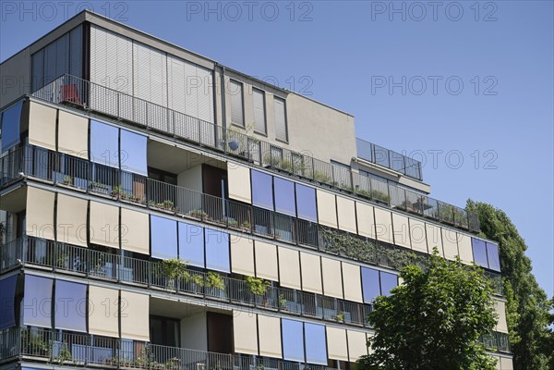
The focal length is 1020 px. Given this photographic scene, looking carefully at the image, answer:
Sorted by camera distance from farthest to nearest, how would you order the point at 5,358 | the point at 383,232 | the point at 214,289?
1. the point at 383,232
2. the point at 214,289
3. the point at 5,358

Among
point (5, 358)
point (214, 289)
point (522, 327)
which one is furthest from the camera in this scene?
point (522, 327)

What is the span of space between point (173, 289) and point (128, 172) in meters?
5.21

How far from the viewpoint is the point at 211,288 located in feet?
144

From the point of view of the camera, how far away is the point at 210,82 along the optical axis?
1960 inches

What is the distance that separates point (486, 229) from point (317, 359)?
32.9 metres

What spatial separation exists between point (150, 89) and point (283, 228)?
9169mm

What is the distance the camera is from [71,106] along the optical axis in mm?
41188

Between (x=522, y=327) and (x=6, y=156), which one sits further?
(x=522, y=327)

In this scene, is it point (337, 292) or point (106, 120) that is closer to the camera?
point (106, 120)

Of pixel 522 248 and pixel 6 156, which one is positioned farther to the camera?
pixel 522 248

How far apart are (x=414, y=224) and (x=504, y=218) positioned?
24361mm

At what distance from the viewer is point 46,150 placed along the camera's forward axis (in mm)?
39344

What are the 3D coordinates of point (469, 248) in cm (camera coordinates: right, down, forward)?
(1120, 368, 5912)

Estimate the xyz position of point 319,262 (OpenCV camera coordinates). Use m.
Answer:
(2.09, 3.75, 49.50)

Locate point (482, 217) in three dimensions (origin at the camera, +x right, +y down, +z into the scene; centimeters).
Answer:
(1570, 251, 7769)

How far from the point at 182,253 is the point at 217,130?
7.52 metres

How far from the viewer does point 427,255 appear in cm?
5631

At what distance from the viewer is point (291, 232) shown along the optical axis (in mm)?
48938

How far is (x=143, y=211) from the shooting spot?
138 feet

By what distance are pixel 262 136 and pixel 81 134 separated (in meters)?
13.1

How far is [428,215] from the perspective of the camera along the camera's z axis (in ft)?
191

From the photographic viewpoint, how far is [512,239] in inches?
3029
